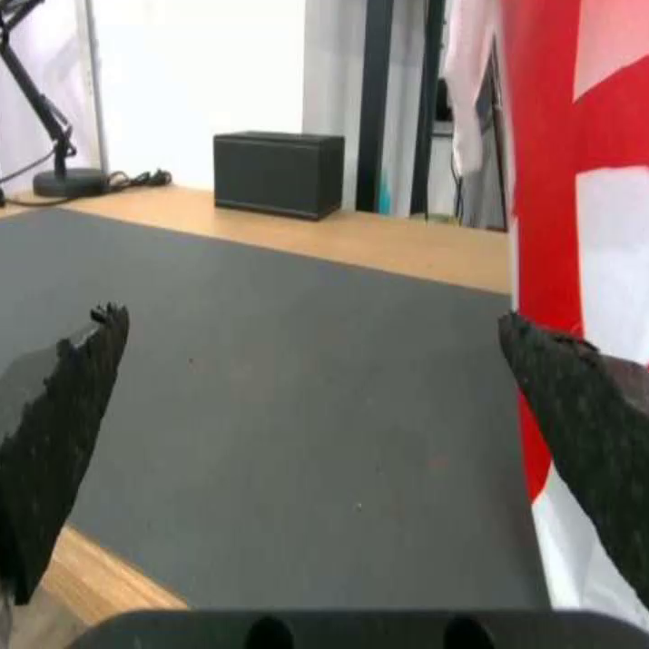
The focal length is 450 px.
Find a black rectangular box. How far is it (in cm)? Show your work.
Position in the image: (266, 171)
Endpoints: (214, 171), (342, 178)
Apparent size = √((342 − 214)² + (178 − 171)²) = 128 px
Physical size ≈ 22.6 cm
Depth = focal length × physical size / apparent size = 450 × 22.6 / 128 = 79.5 cm
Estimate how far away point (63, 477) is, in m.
0.09
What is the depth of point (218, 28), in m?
0.86
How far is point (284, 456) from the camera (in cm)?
27.1
